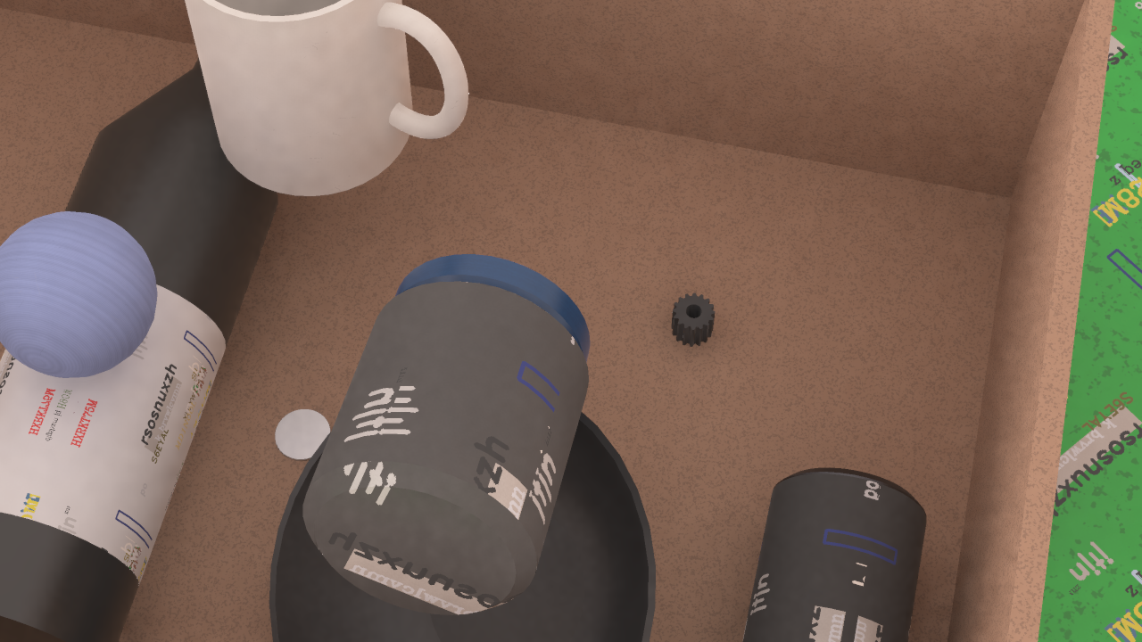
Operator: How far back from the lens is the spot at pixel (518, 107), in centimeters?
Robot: 93.3 centimetres
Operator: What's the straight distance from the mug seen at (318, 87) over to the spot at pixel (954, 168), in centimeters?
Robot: 32.0 centimetres
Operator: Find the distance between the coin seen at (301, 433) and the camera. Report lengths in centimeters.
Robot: 84.6 centimetres
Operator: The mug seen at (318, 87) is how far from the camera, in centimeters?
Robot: 75.3 centimetres
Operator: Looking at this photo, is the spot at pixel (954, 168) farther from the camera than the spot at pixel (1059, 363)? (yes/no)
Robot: yes
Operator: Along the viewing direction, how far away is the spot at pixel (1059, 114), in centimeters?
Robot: 77.7 centimetres
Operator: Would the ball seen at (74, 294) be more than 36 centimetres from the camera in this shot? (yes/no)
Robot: yes
